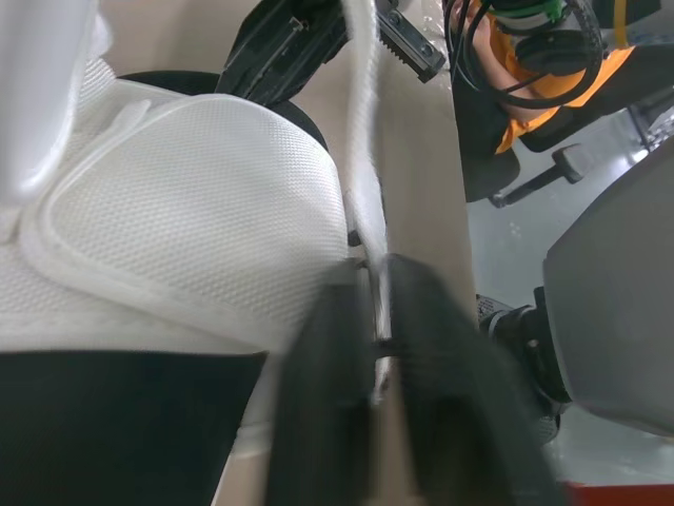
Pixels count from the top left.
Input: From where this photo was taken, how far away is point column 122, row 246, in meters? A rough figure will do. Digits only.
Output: 0.08
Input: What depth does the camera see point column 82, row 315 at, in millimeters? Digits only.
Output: 77
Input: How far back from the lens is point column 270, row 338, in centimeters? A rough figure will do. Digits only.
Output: 8
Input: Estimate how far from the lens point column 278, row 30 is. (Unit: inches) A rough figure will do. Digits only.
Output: 6
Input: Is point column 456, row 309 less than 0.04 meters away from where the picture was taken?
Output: no
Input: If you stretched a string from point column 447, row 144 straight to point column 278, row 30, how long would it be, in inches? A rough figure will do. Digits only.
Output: 8
